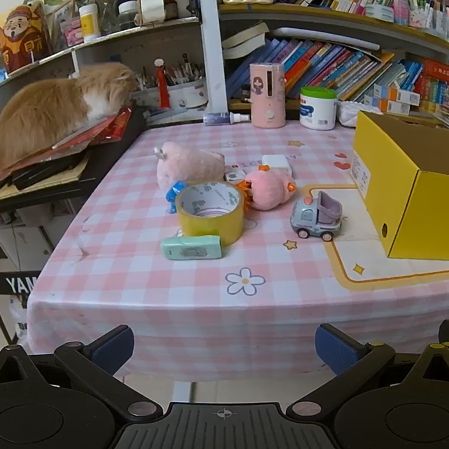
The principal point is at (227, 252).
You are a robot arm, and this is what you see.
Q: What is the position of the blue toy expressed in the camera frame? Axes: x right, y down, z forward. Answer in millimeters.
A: (-66, -84, 352)
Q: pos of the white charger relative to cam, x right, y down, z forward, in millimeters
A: (81, -152, 420)
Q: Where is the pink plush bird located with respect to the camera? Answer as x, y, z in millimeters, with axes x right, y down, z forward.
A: (53, -87, 342)
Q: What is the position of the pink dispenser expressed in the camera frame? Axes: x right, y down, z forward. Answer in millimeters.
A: (96, -372, 559)
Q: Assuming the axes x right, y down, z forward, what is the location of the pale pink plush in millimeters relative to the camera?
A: (-52, -129, 363)
